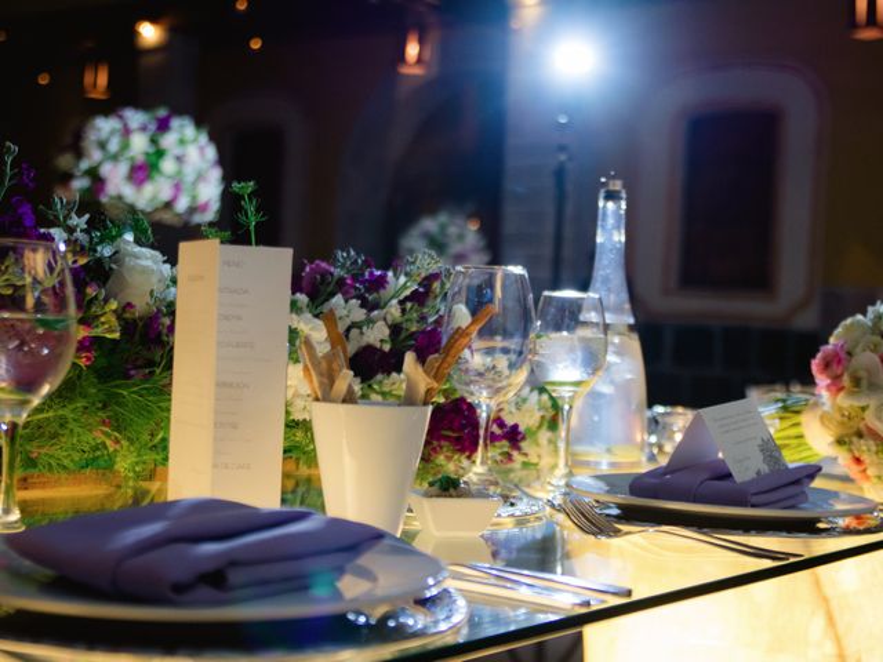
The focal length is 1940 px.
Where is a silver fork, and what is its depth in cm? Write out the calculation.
Pixel: (613, 531)
Opposite edges: (560, 506), (800, 556)
Apparent span = √((800 − 560)² + (556 − 506)²) = 245 px
Physical span ≈ 19.8 cm
Depth = focal length × physical span ÷ apparent span = 1940 × 19.8 ÷ 245 = 156.8 cm
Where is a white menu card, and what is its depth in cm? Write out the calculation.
Pixel: (229, 373)
Opposite edges: (224, 497), (235, 246)
Apparent span = √((235 − 224)² + (497 − 246)²) = 251 px
Physical span ≈ 18.5 cm
Depth = focal length × physical span ÷ apparent span = 1940 × 18.5 ÷ 251 = 143.0 cm
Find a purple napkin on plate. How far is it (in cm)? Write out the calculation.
Pixel: (197, 549)
Opposite edges: (13, 549), (382, 535)
Apparent span = √((382 − 13)² + (549 − 535)²) = 369 px
Physical span ≈ 22.4 cm
Depth = focal length × physical span ÷ apparent span = 1940 × 22.4 ÷ 369 = 117.8 cm
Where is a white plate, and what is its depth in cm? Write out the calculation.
Pixel: (802, 512)
Opposite edges: (570, 484), (874, 509)
Apparent span = √((874 − 570)² + (509 − 484)²) = 305 px
Physical span ≈ 26.4 cm
Depth = focal length × physical span ÷ apparent span = 1940 × 26.4 ÷ 305 = 167.9 cm
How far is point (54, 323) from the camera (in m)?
1.34
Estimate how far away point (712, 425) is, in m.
1.65
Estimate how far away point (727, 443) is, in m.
1.65
